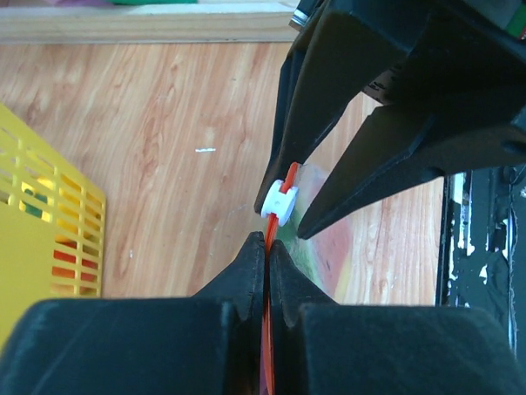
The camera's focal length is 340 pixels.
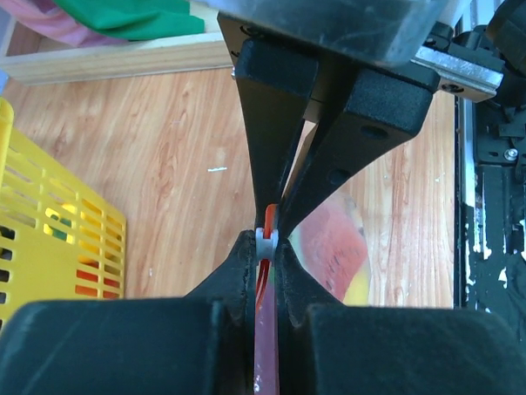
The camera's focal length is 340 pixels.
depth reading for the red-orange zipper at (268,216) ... 14.8 cm.
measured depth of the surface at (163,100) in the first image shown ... 46.6 cm.
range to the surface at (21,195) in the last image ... 27.9 cm.
